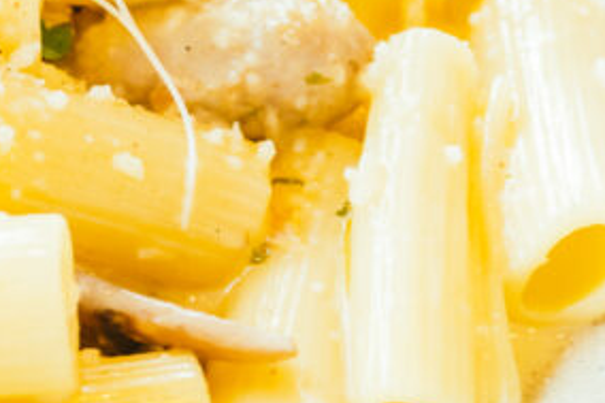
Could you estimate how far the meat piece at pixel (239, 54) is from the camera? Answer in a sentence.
Looking through the camera, the meat piece at pixel (239, 54) is about 13.5 in away.
